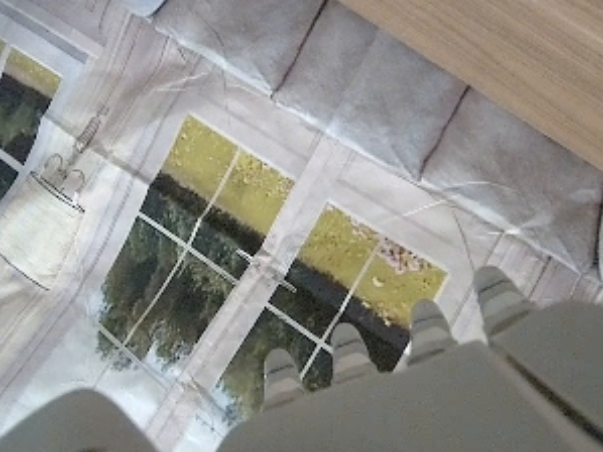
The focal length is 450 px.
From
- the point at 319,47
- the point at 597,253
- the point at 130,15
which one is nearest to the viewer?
the point at 597,253

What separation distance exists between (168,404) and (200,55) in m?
0.37

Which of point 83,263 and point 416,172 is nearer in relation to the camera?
point 416,172

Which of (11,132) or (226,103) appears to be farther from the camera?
(11,132)

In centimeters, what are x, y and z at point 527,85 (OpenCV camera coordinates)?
(20.4, -11.5, 42.1)

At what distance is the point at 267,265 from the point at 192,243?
9.4cm

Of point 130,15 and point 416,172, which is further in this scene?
point 130,15

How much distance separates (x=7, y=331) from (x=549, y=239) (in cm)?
63.0

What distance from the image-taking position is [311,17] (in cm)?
52.5

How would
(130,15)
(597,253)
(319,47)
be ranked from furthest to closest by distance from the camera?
(130,15) > (319,47) > (597,253)

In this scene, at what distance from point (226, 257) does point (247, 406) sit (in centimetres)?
15.2

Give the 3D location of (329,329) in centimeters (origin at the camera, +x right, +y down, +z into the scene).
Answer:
(2.9, 10.0, 45.8)

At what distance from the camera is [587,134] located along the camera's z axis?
42.5cm

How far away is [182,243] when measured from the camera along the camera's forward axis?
0.52 m

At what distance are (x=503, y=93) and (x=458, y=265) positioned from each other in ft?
0.53

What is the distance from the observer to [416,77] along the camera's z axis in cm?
49.8

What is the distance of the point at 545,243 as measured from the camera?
17.91 inches

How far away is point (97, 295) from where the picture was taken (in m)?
0.53

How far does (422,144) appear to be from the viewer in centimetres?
48.5

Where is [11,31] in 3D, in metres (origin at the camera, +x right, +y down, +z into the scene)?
(-0.384, -0.234, 0.606)

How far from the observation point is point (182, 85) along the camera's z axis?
546 mm

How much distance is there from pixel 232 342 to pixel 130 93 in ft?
1.03

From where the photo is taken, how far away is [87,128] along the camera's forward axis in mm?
573
